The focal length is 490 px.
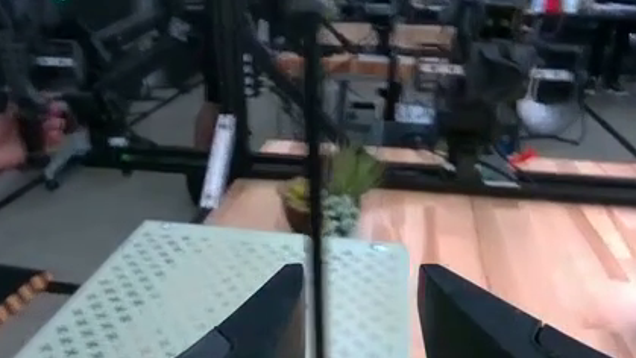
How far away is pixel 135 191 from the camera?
289.1 centimetres

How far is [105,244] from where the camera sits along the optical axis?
235.8cm

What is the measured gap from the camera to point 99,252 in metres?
2.286

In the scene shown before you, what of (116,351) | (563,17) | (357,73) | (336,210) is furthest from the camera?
(563,17)

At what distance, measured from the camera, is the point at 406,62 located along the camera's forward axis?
5.587 ft

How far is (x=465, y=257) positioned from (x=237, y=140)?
0.399 m

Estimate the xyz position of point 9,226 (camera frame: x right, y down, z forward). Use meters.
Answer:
(-1.568, 0.245, 2.514)

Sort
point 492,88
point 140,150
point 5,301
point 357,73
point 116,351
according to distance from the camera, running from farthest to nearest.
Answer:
point 5,301
point 357,73
point 140,150
point 492,88
point 116,351

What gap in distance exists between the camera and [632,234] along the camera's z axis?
658 millimetres

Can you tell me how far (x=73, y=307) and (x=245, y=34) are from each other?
52.0cm

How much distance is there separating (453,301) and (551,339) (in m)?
0.018

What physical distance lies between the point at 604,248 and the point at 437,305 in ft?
2.103

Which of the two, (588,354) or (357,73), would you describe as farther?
(357,73)

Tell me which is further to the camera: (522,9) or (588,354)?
(522,9)

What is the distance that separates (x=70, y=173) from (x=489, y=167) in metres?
2.952

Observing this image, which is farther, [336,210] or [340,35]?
[340,35]

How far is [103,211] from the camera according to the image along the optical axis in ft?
8.754

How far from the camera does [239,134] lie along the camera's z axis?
2.621 feet

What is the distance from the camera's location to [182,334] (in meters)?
0.288

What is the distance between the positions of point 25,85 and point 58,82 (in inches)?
1.84

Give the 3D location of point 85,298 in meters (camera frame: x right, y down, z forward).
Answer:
(-0.151, 0.077, 0.318)

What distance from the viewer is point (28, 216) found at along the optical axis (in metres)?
2.614

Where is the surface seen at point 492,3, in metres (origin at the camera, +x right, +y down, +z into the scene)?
(0.197, -0.197, 0.564)
